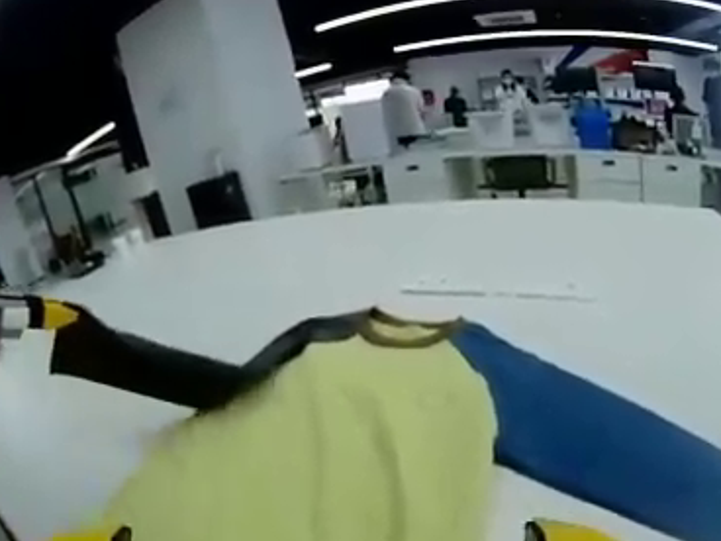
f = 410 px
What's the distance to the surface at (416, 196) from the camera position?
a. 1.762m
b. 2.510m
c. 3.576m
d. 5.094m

b. 2.510m

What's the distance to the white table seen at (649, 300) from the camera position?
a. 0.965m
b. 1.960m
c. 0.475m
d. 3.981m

c. 0.475m

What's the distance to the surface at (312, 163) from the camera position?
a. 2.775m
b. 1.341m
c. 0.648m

a. 2.775m

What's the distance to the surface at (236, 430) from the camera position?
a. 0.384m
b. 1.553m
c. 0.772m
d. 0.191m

a. 0.384m

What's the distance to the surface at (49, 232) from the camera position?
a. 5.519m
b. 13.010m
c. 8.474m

a. 5.519m

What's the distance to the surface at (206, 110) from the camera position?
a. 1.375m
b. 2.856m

b. 2.856m

